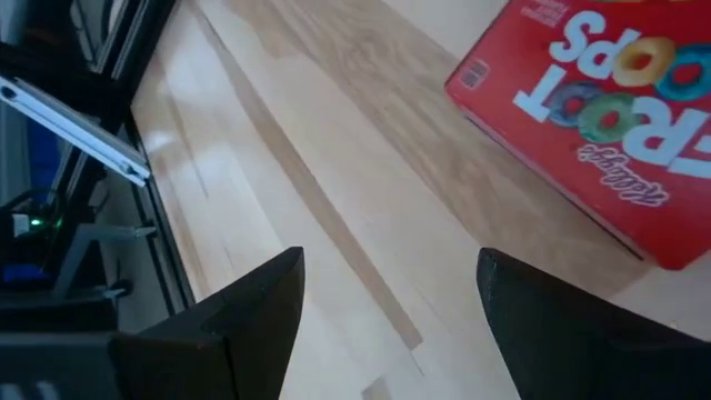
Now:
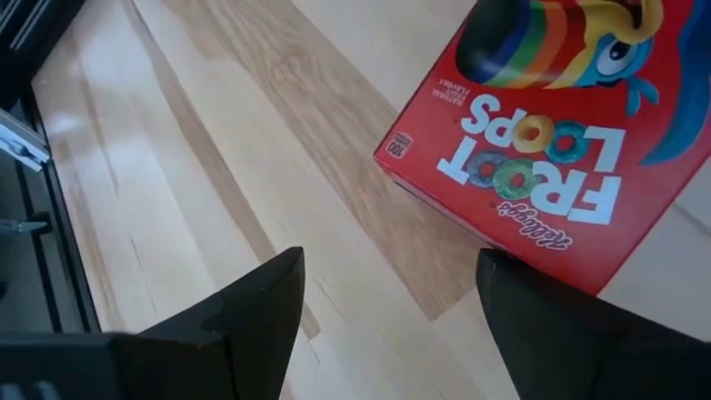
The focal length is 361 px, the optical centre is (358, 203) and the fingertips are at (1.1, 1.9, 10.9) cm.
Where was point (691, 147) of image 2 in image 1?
out of view
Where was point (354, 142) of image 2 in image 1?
[444, 128]
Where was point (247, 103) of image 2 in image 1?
[322, 100]
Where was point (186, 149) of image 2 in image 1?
[266, 154]
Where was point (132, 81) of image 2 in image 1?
[212, 94]
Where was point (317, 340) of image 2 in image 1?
[419, 351]
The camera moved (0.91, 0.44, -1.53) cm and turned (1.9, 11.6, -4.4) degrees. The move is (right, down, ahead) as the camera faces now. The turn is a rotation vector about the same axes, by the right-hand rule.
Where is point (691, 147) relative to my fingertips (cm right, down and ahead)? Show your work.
Match in image 1: out of view, so can't triangulate
Estimated depth ~ 7.3 cm
Right of the camera ~ 6.9 cm
Down from the camera ~ -1.1 cm
Offset = (right, down, depth) - fingertips = (6.9, -1.1, 7.3) - (1.1, 1.9, 10.9) = (5.8, -3.0, -3.6) cm
Between the fingers? no
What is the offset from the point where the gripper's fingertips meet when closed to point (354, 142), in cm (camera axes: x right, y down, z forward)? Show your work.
Match in image 1: (444, 128)
Lens distortion: small
With the camera's turn undone = (444, 128) rotated by (-1.9, -11.6, 4.4) degrees = (374, 146)
Parallax in x = 374 - 354 = 20 px
Pixels from centre = 374 - 358 = 16 px
Depth = (focal length * move right - pixels from centre * move ahead) / parallax = (361 * 0.91 - 16 * (-1.53)) / 20 = (328.51 - (-24.48)) / 20 = 352.99 / 20 = 17.6 cm
Right of the camera = (x - centre x) * depth / focal length = (354 - 358) * 17.6 / 361 = -0.2 cm
Down from the camera = (y - centre y) * depth / focal length = (142 - 203) * 17.6 / 361 = -3.0 cm
Offset = (right, down, depth) - fingertips = (-0.2, -3.0, 17.6) - (1.1, 1.9, 10.9) = (-1.3, -4.9, 6.7) cm
Between the fingers? no
